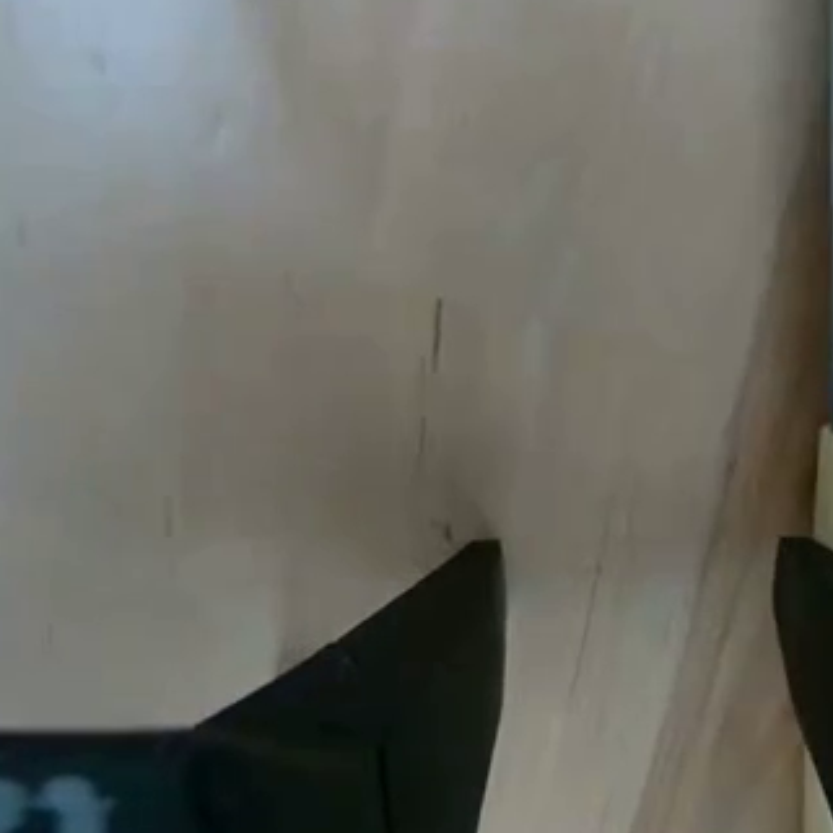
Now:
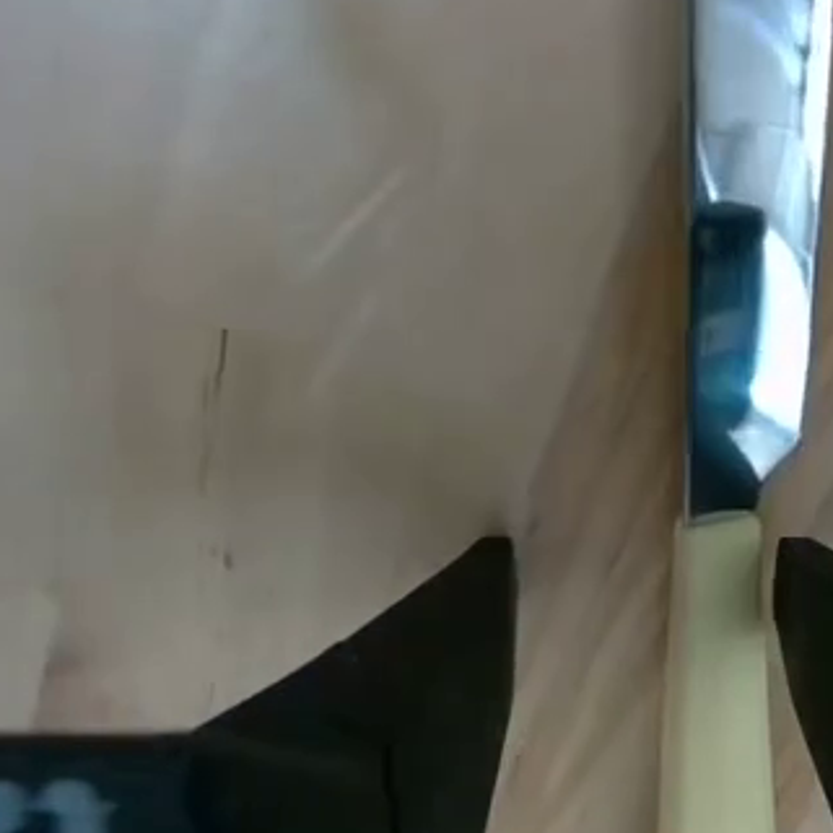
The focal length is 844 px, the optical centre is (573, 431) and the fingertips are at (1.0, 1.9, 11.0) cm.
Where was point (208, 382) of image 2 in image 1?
[426, 354]
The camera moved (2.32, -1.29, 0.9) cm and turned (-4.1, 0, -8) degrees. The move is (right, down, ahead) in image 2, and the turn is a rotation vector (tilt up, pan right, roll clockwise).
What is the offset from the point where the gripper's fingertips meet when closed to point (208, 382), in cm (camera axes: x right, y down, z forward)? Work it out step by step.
In image 1: (426, 354)
Lens distortion: small
With the camera's turn undone = (426, 354) rotated by (4.1, 0, 8) degrees = (441, 273)
Shift in x = 441 - 208 = 233 px
Pixels from centre = 441 - 573 = -132 px
Depth = (focal length * move right - pixels from centre * move ahead) / shift = (844 * 2.32 - (-132) * 0.9) / 233 = (1958.08 - (-118.8)) / 233 = 2076.88 / 233 = 8.9 cm
Right of the camera = (x - centre x) * depth / focal length = (208 - 573) * 8.9 / 844 = -3.8 cm
Down from the camera = (y - centre y) * depth / focal length = (382 - 431) * 8.9 / 844 = -0.5 cm
From the fingertips = (right, down, depth) - fingertips = (-3.8, -0.5, 8.9) - (1.0, 1.9, 11.0) = (-4.8, -2.4, -2.1) cm
Between the fingers? no
